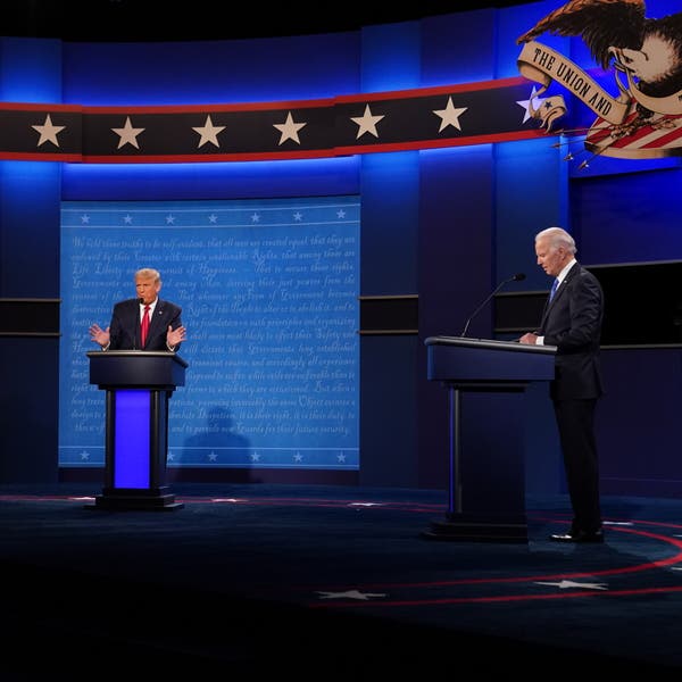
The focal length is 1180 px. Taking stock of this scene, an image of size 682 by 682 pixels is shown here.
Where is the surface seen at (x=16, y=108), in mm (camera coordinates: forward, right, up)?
(10141, -2799, 2005)

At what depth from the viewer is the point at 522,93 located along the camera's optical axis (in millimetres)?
9289

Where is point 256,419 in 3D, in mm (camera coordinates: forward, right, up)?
(10156, -731, -682)

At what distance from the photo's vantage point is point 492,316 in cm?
948

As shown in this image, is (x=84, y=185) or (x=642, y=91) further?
(x=84, y=185)

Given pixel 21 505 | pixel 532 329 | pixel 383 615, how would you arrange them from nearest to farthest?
pixel 383 615 → pixel 21 505 → pixel 532 329

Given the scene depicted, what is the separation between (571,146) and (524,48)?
2.76 ft

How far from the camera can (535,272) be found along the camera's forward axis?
931 cm

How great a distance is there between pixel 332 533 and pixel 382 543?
1.64ft

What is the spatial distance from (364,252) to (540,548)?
4.94 m

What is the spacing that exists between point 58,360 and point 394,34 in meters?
4.01

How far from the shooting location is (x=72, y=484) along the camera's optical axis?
32.5 feet

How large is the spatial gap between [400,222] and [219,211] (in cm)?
162

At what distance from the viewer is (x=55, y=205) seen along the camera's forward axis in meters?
10.2

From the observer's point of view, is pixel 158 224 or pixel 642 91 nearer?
pixel 642 91

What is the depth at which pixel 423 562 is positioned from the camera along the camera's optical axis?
15.5 feet

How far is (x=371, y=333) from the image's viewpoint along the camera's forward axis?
983cm

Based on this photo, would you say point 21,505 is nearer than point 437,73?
Yes

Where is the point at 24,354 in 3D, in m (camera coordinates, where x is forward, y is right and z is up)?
(10.14, -2.73, -0.11)

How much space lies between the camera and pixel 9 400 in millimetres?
10094

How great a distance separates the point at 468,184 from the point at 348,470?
2584mm

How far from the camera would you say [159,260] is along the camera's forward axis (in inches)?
405

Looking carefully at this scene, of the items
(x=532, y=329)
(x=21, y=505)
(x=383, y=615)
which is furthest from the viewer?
(x=532, y=329)
